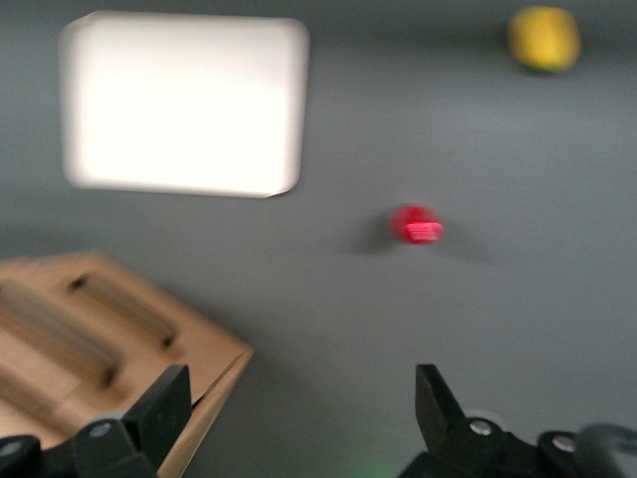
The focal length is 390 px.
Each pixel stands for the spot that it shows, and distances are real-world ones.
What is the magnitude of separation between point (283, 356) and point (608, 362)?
0.53 meters

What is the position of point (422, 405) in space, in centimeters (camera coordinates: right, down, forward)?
(3.4, 5.7, 13.0)

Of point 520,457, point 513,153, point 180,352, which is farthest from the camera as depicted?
point 513,153

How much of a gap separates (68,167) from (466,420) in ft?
2.50

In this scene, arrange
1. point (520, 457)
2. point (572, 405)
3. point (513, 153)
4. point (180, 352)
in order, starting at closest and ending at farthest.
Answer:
point (520, 457), point (180, 352), point (513, 153), point (572, 405)

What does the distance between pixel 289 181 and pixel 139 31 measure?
347mm

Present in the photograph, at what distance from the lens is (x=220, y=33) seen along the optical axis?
0.61 meters

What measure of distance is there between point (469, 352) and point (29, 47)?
0.90 m

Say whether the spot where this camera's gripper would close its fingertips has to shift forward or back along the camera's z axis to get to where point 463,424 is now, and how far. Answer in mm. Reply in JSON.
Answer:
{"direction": "back", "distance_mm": 57}

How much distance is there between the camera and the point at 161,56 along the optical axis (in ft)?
2.04

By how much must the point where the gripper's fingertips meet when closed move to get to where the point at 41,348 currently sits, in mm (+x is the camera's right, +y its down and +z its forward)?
(-281, 59, 236)

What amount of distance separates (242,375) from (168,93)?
1.636 ft

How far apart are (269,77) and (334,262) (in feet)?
1.04

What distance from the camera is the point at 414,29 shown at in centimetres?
57.8

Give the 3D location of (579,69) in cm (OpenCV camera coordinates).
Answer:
(37.9, -25.2, 56.0)

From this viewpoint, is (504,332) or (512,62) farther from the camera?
(504,332)

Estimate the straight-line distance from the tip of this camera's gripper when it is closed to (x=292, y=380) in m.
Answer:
0.55

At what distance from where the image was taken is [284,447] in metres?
0.69

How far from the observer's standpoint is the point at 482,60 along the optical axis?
1.881 ft

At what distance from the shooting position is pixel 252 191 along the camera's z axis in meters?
0.64

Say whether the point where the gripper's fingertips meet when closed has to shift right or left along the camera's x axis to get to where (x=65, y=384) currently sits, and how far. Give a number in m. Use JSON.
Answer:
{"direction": "left", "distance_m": 0.242}

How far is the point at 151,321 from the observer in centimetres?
56.8

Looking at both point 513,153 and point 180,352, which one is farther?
point 513,153

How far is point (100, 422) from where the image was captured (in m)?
0.10

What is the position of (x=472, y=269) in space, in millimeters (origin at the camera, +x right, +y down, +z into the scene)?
(239, 48, 613)

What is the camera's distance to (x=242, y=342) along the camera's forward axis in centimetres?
66.9

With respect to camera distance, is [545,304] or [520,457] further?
[545,304]
